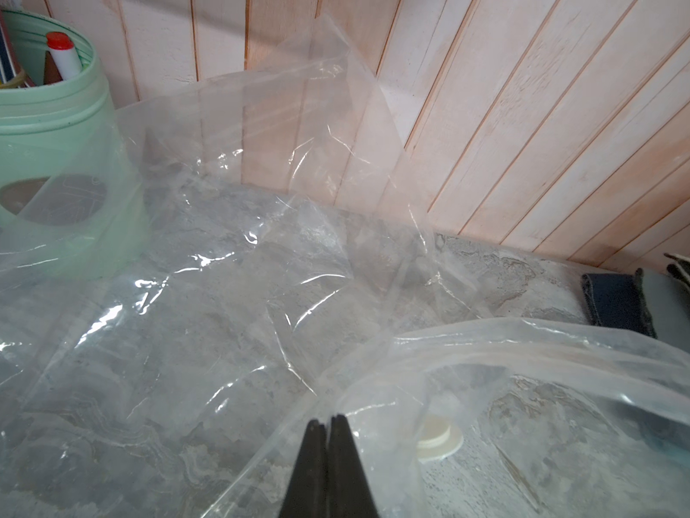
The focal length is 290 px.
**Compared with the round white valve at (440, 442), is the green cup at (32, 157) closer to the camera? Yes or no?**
Yes.

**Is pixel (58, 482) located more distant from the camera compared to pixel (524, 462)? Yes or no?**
No.

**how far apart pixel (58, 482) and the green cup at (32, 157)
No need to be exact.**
Roughly 19 cm.

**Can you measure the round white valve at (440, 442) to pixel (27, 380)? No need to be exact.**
Roughly 32 cm.

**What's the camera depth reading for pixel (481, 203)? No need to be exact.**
Roughly 43 cm.

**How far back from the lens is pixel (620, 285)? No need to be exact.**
Roughly 40 cm.

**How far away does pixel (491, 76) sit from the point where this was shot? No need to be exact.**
Roughly 32 cm.

